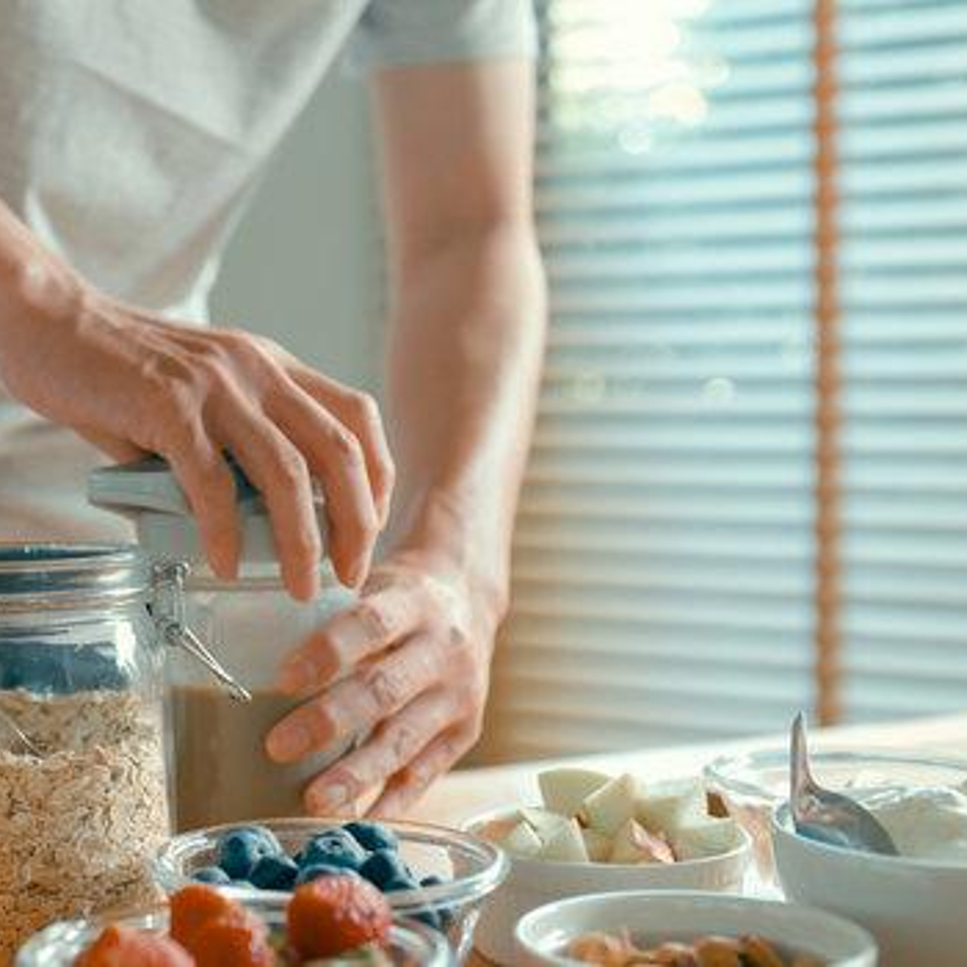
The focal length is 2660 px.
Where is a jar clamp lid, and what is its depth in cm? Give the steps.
Location: (175, 512)
Edge pixels: (89, 487), (324, 540)
Span in pixels = √((324 - 89)² + (540 - 487)²) = 241 px
True span ≈ 9.7 cm
Depth = focal length · true span / span in pixels = 2660 · 9.7 / 241 = 107.1 cm
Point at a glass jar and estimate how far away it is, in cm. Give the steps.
Location: (236, 645)
Edge pixels: (164, 462), (266, 816)
Span in pixels = √((266 - 164)² + (816 - 462)²) = 368 px
True span ≈ 15.0 cm
Depth = focal length · true span / span in pixels = 2660 · 15.0 / 368 = 108.4 cm
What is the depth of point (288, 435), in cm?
107.6
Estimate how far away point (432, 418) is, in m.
1.494
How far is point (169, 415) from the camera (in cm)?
107.0
